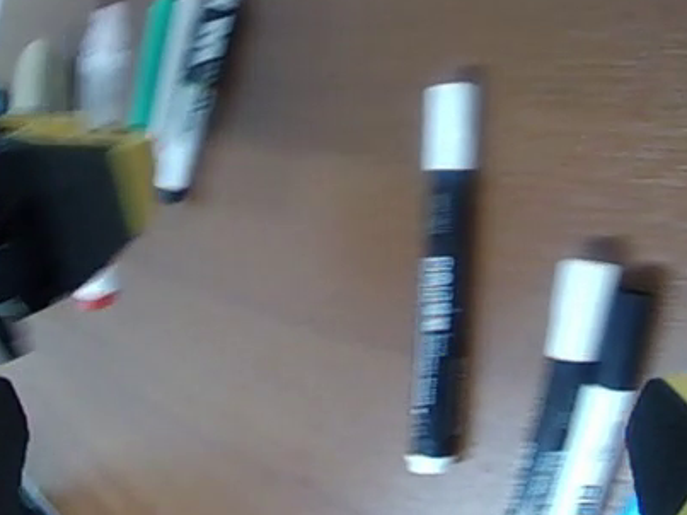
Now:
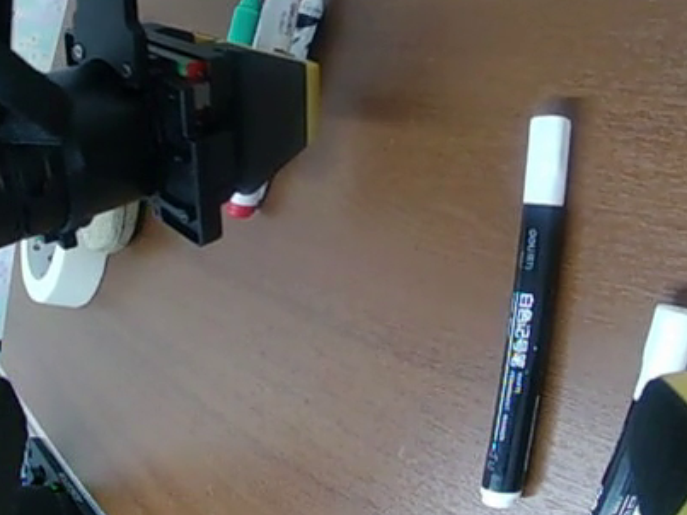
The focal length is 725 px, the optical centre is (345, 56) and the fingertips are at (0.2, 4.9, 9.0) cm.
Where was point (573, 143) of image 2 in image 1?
[483, 107]
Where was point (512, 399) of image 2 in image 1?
[436, 364]
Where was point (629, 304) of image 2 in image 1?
[543, 261]
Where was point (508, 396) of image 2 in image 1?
[430, 360]
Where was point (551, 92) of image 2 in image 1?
[456, 61]
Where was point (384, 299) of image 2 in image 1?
[308, 276]
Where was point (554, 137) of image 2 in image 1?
[463, 103]
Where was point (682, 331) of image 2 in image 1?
[599, 285]
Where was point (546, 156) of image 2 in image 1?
[455, 122]
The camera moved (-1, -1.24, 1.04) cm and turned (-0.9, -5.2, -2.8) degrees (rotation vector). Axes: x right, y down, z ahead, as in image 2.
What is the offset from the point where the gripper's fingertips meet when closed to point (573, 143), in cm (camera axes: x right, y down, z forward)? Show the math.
Match in image 1: (483, 107)
Lens distortion: small
With the camera's turn undone = (483, 107) rotated by (0.9, 5.2, 2.8) degrees = (550, 105)
Disparity in y = 105 - 143 = -38 px
Pixels from centre = 105 - 56 = 49 px
Depth = (focal length * move down - pixels from centre * move ahead) / disparity = (725 * (-1.24) - 49 * 1.04) / (-38) = (-899 - 50.96) / (-38) = -949.96 / (-38) = 25.0 cm
Right of the camera ≈ 8.2 cm
Down from the camera ≈ 3.1 cm
From the fingertips = (right, down, depth) - fingertips = (8.2, 3.1, 25.0) - (0.2, 4.9, 9.0) = (8.0, -1.8, 16.0) cm
Between the fingers? no
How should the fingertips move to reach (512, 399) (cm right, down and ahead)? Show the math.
Match in image 1: (436, 364)
Lens distortion: too large to triangulate
Depth by eye ≈ 22.5 cm
Right of the camera ≈ 5.8 cm
Down from the camera ≈ 11.9 cm
From the fingertips = (right, down, depth) - fingertips = (5.8, 11.9, 22.5) - (0.2, 4.9, 9.0) = (5.6, 7.0, 13.5) cm
Between the fingers? no
